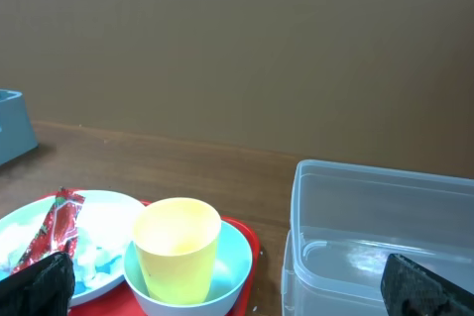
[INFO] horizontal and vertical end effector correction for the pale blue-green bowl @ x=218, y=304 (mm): left: 9, down: 156
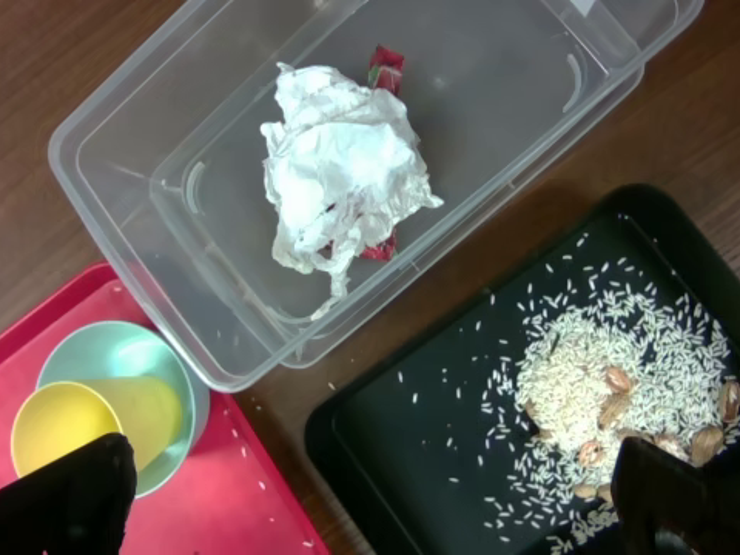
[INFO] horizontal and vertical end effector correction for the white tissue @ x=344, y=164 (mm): left: 20, up: 5
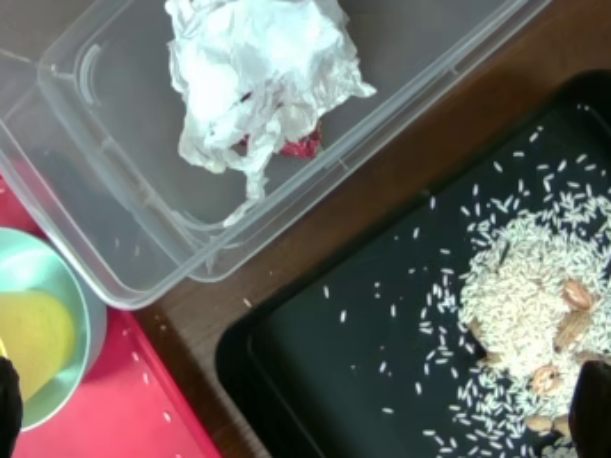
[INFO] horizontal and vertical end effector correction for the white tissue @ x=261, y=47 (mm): left: 20, up: 5
